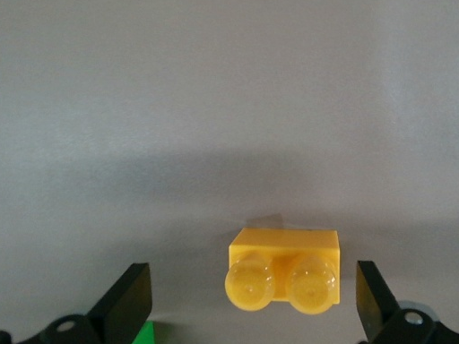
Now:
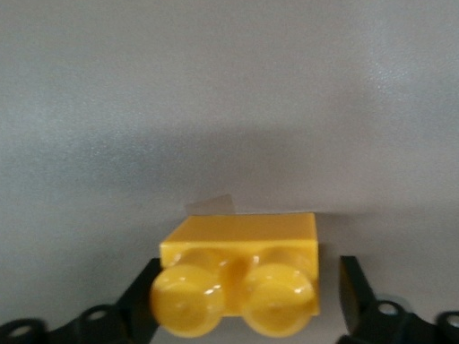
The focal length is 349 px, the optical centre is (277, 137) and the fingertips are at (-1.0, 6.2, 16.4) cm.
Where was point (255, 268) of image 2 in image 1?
[296, 266]
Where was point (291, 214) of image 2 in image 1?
[321, 230]
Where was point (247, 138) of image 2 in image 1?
[287, 163]
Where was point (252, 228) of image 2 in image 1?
[292, 239]
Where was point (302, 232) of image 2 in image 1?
[329, 243]
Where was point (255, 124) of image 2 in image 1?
[295, 155]
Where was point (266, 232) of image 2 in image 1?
[303, 241]
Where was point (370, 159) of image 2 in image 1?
[383, 185]
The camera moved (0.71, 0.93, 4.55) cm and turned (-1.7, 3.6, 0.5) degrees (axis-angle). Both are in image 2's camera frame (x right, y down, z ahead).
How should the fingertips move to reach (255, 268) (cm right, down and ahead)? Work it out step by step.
Same point in image 1: (296, 266)
Lens distortion: small
With the camera's turn undone = (296, 266) rotated by (1.7, -3.6, -0.5) degrees = (275, 254)
Disparity in x = 275 - 255 = 20 px
Pixels from centre = 275 - 277 = -2 px
Depth = (focal length · move right - pixels from centre · move ahead) / disparity = (349 · 0.71 - (-2) · 4.55) / 20 = (247.79 - (-9.1)) / 20 = 256.89 / 20 = 12.8 cm
Right of the camera = (x - centre x) · depth / focal length = (255 - 277) · 12.8 / 349 = -0.8 cm
Down from the camera = (y - centre y) · depth / focal length = (268 - 137) · 12.8 / 349 = 4.8 cm
From the fingertips = (right, down, depth) - fingertips = (-0.8, 4.8, 12.8) - (-1.0, 6.2, 16.4) = (0.2, -1.4, -3.6) cm
Would closing now pinch that exact spot? maybe
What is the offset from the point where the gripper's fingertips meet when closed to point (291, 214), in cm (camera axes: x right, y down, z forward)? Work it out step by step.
Same point in image 1: (321, 230)
Lens distortion: small
With the camera's turn undone = (321, 230) rotated by (1.7, -3.6, -0.5) degrees = (299, 218)
Disparity in x = 299 - 291 = 8 px, too small to triangulate
Depth by eye ≈ 16.7 cm
Right of the camera = (x - centre x) · depth / focal length = (291 - 277) · 16.7 / 349 = 0.7 cm
Down from the camera = (y - centre y) · depth / focal length = (214 - 137) · 16.7 / 349 = 3.7 cm
From the fingertips = (right, down, depth) - fingertips = (0.7, 3.7, 16.7) - (-1.0, 6.2, 16.4) = (1.7, -2.5, 0.3) cm
Would closing now pinch that exact spot? no
